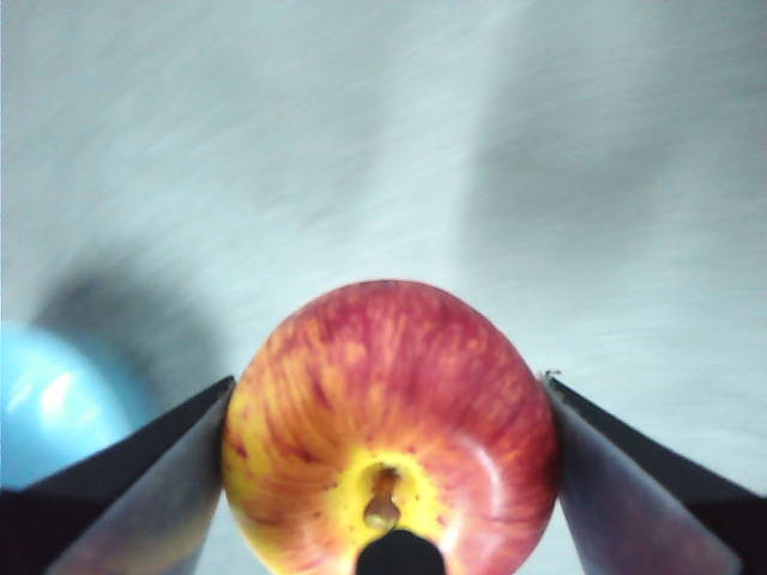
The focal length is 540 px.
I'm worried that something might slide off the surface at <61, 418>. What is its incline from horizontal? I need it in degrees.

4

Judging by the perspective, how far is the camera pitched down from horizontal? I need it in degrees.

77

